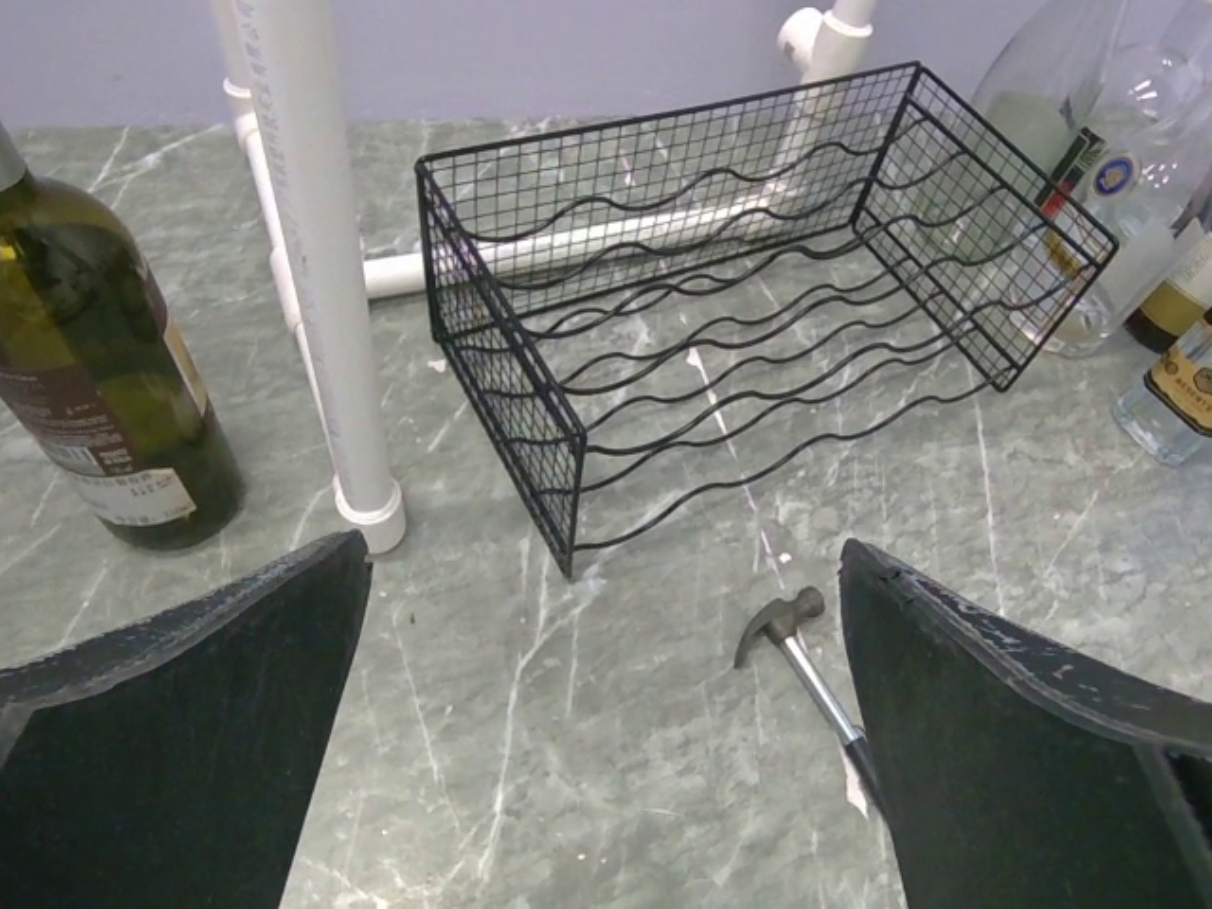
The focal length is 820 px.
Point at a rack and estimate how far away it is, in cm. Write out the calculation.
Position in the image: (658, 377)
Edges: (461, 381), (1013, 146)
Apparent size = √((1013 - 461)² + (381 - 146)²) = 600 px
Physical size ≈ 42.9 cm
Distance = focal length × physical size / apparent size = 820 × 42.9 / 600 = 58.6 cm
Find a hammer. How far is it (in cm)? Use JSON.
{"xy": [786, 614], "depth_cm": 46.4}
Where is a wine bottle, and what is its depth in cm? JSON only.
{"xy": [38, 288], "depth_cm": 30.1}
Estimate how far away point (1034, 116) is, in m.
0.598
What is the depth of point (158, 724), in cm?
8.3
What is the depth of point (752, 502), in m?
0.525
